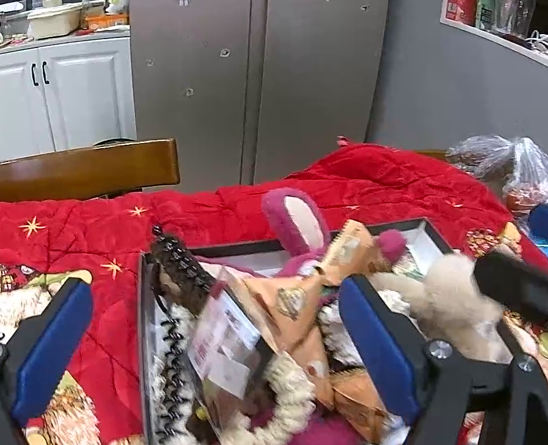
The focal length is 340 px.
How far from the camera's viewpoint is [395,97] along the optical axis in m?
1.18

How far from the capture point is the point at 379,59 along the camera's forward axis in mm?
1135

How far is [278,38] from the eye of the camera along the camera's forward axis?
1002 mm

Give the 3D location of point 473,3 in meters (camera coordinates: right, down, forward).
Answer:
(0.626, -0.603, 0.736)

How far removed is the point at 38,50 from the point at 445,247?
1.60m

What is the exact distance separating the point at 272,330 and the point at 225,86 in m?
1.03

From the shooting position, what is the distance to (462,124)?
902 millimetres

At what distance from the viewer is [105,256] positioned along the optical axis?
1.048 ft

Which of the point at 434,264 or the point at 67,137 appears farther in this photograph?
the point at 67,137

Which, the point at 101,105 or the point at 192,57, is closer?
the point at 192,57

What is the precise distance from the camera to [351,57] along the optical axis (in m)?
1.11

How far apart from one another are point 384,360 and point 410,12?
1252mm

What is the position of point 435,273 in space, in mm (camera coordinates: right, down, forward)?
(110, 36, 213)

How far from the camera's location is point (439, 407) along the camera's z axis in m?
0.06

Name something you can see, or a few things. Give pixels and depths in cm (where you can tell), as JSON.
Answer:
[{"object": "red quilt", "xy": [13, 223], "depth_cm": 31.9}, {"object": "orange snack packet", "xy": [298, 302], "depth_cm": 19.8}, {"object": "clear labelled packet", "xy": [226, 346]}]

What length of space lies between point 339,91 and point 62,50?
46.28 inches

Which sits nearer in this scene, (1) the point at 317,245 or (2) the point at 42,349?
(2) the point at 42,349

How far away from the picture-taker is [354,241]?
0.24m
